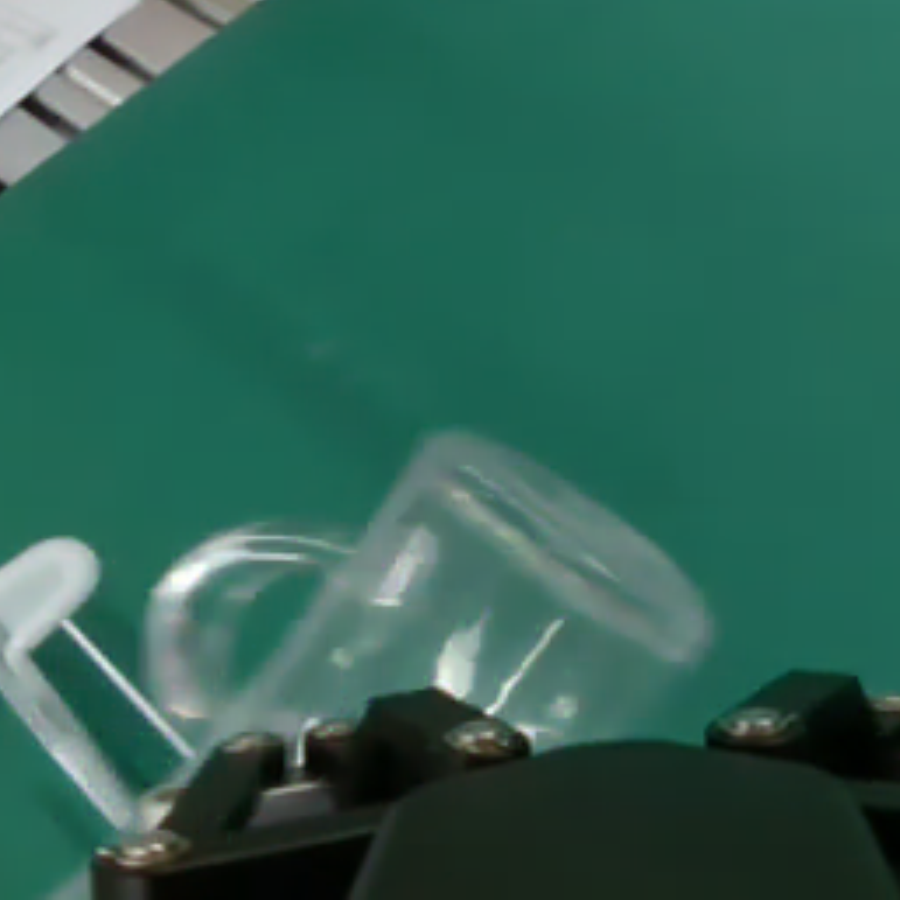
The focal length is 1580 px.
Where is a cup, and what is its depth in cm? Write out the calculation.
Pixel: (499, 597)
Edge pixels: (155, 590), (695, 590)
Span in the image = 695 − 155 = 540 px
Real span ≈ 17.7 cm
Distance from the camera = focal length × real span / span in the image = 1580 × 17.7 / 540 = 51.8 cm
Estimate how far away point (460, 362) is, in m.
0.569
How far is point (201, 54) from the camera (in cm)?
66.9
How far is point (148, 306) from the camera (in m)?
0.592
